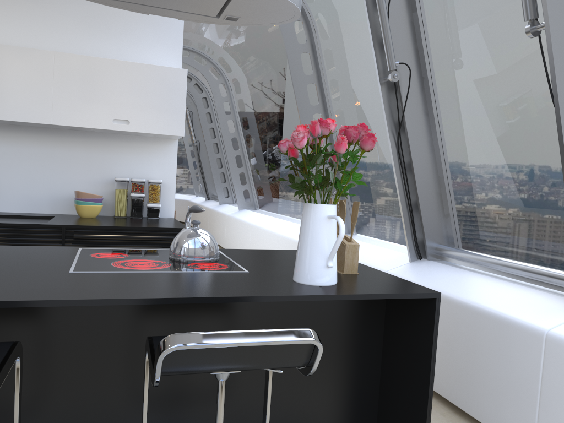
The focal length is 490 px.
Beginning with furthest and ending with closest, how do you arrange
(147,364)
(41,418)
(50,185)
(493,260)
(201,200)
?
(201,200) > (50,185) > (493,260) > (41,418) > (147,364)

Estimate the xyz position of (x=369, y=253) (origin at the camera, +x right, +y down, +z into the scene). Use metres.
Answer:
(0.71, 0.34, 3.94)

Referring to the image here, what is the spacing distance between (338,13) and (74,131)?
7.85 feet

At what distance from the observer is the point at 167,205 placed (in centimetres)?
411

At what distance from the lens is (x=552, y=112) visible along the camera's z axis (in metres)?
2.45

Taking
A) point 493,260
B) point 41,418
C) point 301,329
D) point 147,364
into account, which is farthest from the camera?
point 493,260

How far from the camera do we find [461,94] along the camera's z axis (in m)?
3.03

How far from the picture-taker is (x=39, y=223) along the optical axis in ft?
10.2

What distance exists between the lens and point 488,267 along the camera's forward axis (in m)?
2.97

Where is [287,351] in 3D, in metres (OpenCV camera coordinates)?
(0.01, 0.35, 1.21)

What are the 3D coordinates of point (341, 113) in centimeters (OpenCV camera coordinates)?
(56, -92, 458)

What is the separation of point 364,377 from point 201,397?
68 centimetres

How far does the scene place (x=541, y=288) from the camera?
2618mm

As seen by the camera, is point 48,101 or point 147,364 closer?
point 147,364

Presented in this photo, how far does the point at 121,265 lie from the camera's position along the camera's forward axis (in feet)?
6.06

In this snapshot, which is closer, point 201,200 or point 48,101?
point 48,101

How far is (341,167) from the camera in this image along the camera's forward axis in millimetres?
1786

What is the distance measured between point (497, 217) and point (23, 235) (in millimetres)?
2935

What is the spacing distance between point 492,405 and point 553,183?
1.18m

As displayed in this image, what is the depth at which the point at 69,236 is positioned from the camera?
3.13 m

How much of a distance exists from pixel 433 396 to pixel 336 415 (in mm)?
1158

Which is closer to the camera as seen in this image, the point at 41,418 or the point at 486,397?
the point at 41,418

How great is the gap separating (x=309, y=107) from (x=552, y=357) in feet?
10.7
